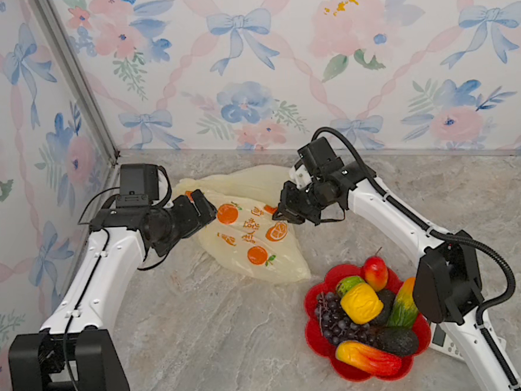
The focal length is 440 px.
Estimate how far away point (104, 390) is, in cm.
43.3
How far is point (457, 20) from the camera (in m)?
0.994
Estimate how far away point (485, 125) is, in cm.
122.7
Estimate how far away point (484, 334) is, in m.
0.665
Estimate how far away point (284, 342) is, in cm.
90.0
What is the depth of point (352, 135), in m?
1.248
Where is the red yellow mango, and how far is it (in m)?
(361, 355), 0.810 m
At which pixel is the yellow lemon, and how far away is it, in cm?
(362, 304), 83.3 cm
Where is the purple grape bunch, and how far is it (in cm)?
(334, 322), 88.3 cm
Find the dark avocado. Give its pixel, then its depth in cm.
(400, 340), 82.9 cm
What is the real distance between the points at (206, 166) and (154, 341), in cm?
49.8
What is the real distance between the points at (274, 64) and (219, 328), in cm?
63.2
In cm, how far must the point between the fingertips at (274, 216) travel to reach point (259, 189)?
9.6
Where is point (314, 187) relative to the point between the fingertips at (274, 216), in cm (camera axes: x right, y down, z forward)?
8.6, -6.4, -12.1
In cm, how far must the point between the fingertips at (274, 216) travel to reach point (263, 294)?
17.4
